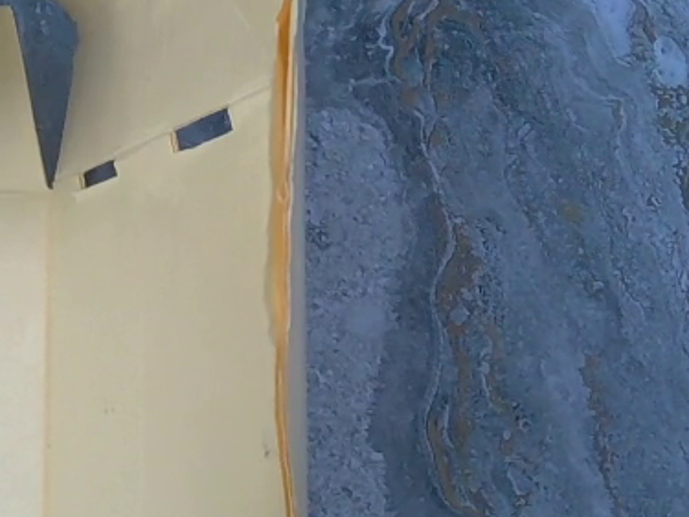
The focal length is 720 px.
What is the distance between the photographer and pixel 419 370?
0.212 metres

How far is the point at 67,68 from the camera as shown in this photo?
20.8cm

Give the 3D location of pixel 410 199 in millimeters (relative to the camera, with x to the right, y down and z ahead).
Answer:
(20, -18, 222)

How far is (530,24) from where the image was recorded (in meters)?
0.241

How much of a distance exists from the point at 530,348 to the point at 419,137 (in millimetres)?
73

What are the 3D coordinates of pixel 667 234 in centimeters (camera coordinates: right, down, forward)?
(10.3, -0.7, 23.7)

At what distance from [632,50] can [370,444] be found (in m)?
0.156

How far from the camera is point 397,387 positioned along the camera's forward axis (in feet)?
0.689

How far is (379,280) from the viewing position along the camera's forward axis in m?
0.215

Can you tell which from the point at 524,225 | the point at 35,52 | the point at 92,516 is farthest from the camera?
the point at 524,225

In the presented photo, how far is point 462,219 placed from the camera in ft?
0.735

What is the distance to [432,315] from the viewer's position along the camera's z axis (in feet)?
0.710

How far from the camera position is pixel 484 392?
21.5cm

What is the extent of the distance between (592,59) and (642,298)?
3.13 inches

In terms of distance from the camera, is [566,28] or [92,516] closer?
[92,516]

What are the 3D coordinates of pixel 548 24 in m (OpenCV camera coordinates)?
(0.066, -0.076, 0.243)

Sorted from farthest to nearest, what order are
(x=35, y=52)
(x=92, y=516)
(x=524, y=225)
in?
(x=524, y=225) → (x=35, y=52) → (x=92, y=516)

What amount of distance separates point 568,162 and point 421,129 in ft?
0.160

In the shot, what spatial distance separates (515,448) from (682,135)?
118 millimetres

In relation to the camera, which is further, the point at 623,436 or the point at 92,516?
the point at 623,436

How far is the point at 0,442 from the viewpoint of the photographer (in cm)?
17.3

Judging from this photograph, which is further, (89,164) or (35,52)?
(35,52)

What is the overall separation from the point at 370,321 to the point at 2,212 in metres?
0.106
